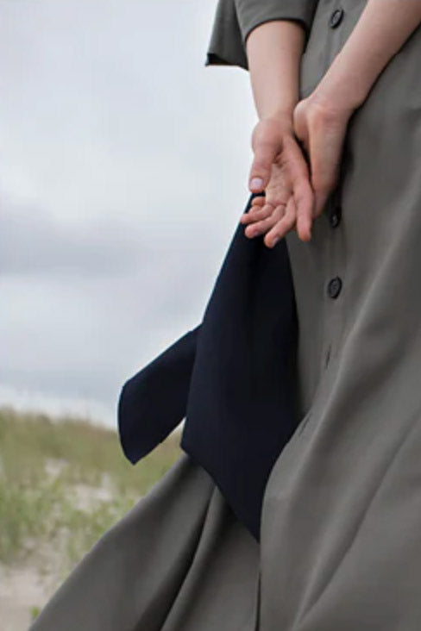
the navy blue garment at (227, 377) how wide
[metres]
0.2 m

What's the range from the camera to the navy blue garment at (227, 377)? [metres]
2.5 m

